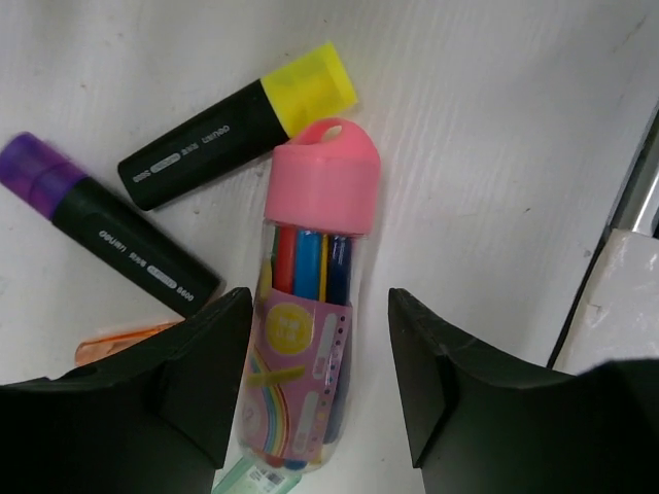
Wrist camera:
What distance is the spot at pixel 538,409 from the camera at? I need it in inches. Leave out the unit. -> 1.8
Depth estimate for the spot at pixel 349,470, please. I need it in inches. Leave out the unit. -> 7.9
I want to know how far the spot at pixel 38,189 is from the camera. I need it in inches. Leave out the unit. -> 6.6
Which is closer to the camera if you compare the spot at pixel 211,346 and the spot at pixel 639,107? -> spot at pixel 211,346
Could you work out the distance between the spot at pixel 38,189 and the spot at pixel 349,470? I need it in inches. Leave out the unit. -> 7.6
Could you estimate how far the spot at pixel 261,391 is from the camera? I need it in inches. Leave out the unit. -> 5.9
